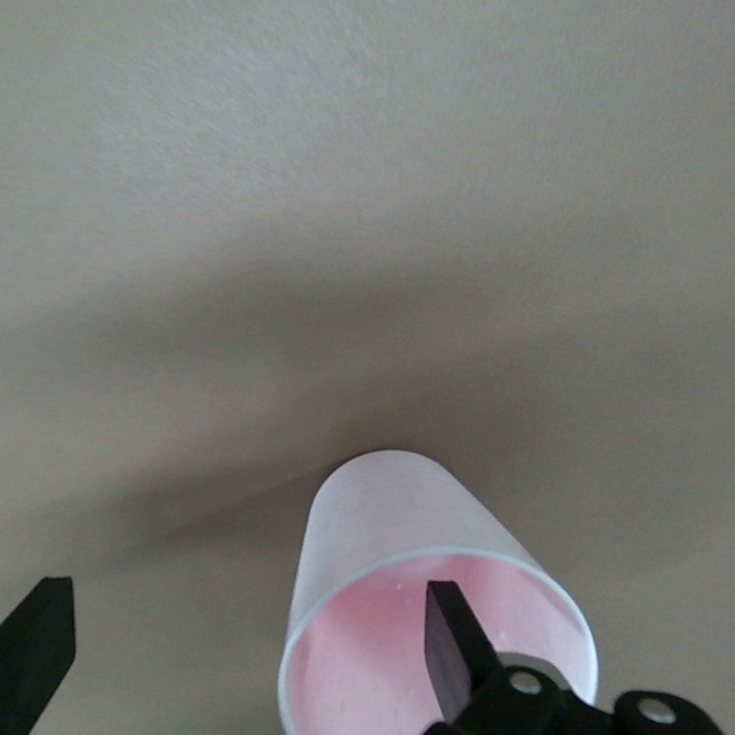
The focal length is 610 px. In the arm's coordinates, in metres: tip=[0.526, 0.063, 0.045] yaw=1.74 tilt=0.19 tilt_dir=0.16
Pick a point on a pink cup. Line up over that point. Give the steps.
Pink cup: at (395, 524)
Going straight down, the gripper lands at: (260, 499)
Gap right in the image ≈ 0.038 m
Gap up in the image ≈ 0.024 m (as if seen from straight overhead; perspective puts the point's pixel below the landing spot)
Image right, in the arm's axes = (cos(yaw), sin(yaw)) = (cos(1.74), sin(1.74)) = (-0.168, 0.986)
Image up, in the arm's axes = (-sin(yaw), cos(yaw)) = (-0.986, -0.168)
Move = gap right × image right + gap up × image up = 0.038 × (-0.168, 0.986) + 0.024 × (-0.986, -0.168) = (-0.030, 0.033) m
New position = tip + move = (0.526, 0.063) + (-0.030, 0.033) = (0.496, 0.096) m
Distance to move = √((-0.030)² + 0.033²) = 0.045 m
Lined up before moving (within 0.02 m)? 0.045 ≥ 0.02, so no
